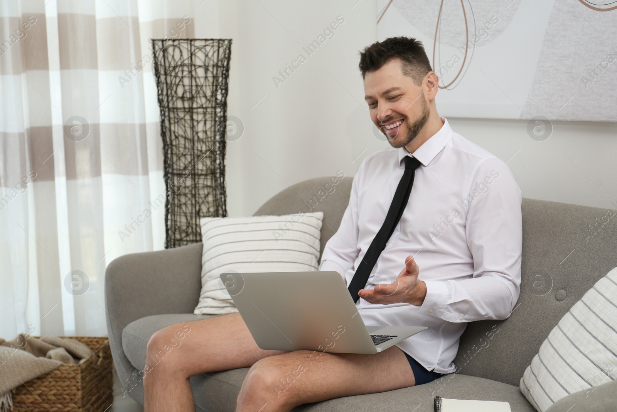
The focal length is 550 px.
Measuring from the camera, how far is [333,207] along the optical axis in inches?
83.0

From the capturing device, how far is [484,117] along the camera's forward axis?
1.86 m

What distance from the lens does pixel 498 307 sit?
1.40 meters

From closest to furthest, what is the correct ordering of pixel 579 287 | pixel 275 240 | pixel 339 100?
pixel 579 287 < pixel 275 240 < pixel 339 100

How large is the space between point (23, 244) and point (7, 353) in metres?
0.76

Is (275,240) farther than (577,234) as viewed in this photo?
Yes

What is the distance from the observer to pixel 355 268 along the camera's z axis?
5.81ft

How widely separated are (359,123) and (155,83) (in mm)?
1004

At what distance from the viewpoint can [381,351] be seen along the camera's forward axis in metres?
1.30

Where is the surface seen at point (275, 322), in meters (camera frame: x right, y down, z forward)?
(-0.08, 0.27, 1.30)

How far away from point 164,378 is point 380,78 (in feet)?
3.37

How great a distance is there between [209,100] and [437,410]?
186cm

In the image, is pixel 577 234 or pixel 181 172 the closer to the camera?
pixel 577 234

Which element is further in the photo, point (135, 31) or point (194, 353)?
point (135, 31)

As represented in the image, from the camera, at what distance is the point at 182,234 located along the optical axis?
274cm

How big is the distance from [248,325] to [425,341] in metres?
0.45

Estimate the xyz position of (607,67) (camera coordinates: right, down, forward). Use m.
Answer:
(0.80, -0.37, 1.49)

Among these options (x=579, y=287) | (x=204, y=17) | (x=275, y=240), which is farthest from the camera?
(x=204, y=17)

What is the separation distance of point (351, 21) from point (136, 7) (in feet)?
3.79

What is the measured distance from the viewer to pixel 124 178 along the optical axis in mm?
2840

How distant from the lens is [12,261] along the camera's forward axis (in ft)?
8.58

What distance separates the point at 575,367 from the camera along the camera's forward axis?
111 centimetres

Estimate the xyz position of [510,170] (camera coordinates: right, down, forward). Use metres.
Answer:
(0.66, -0.12, 1.79)
